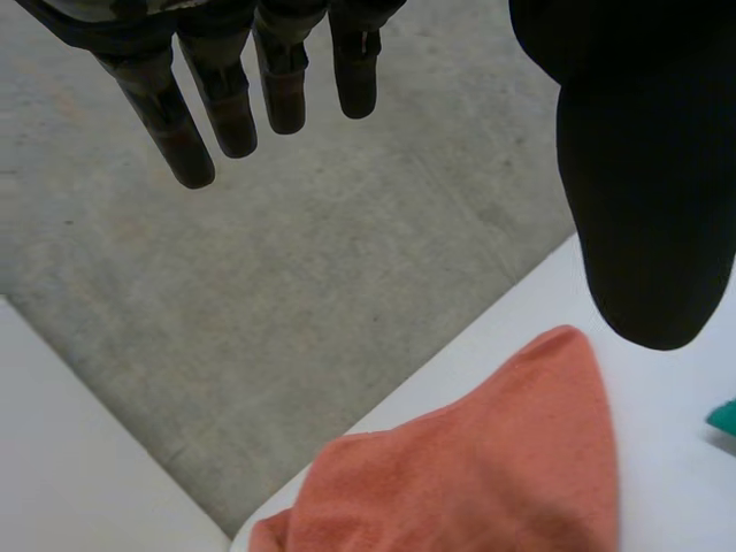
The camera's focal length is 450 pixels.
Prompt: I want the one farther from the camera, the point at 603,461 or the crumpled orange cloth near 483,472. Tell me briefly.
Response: The crumpled orange cloth near 483,472.

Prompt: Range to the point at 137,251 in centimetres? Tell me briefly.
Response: 61.1 cm or so.

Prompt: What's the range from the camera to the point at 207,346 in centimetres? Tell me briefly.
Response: Approximately 62.9 cm.

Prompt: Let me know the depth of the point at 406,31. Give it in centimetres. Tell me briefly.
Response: Maybe 65.8 cm.

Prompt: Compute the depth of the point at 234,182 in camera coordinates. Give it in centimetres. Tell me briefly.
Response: Looks like 62.8 cm.

